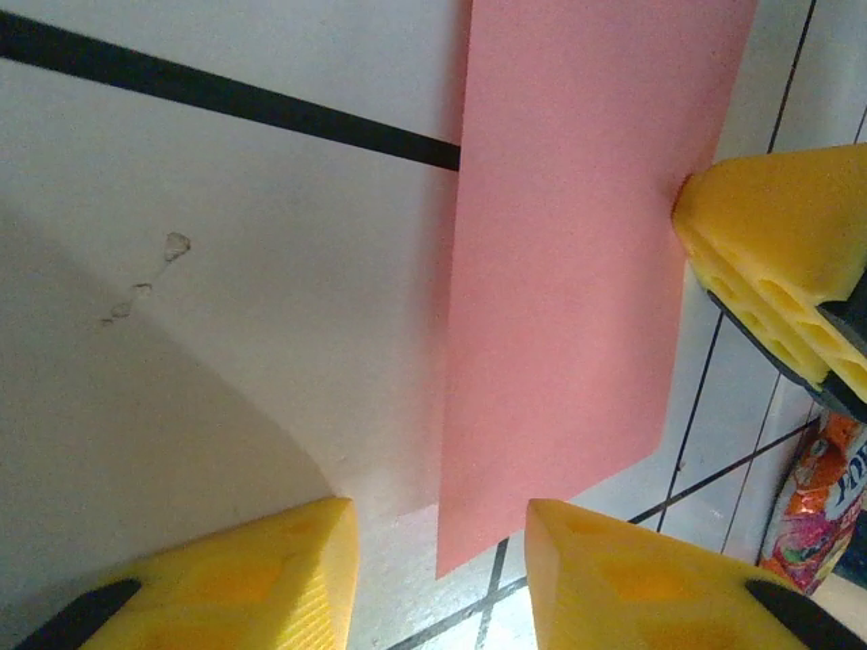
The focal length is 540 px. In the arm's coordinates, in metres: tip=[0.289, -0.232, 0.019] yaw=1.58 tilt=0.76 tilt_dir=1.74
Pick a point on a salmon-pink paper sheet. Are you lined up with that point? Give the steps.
Salmon-pink paper sheet: pixel (598, 98)
Going straight down, the gripper lands at: (401, 496)
Gap right in the picture: about 0.051 m
Gap up in the picture: about 0.071 m
Picture right, in the arm's axes = (cos(yaw), sin(yaw)) = (cos(1.58), sin(1.58)) = (-0.009, 1.000)
Picture up, in the arm's axes = (-sin(yaw), cos(yaw)) = (-1.000, -0.009)
Move = gap right * picture right + gap up * picture up = 0.051 * (-0.009, 1.000) + 0.071 * (-1.000, -0.009) = (-0.071, 0.050) m
Target = tip + move = (0.289, -0.232) + (-0.071, 0.050) = (0.218, -0.182) m
Distance to move = sqrt((-0.071)^2 + 0.050^2) = 0.087 m
Lined up (within 0.02 m)? 0.087 >= 0.02, so no
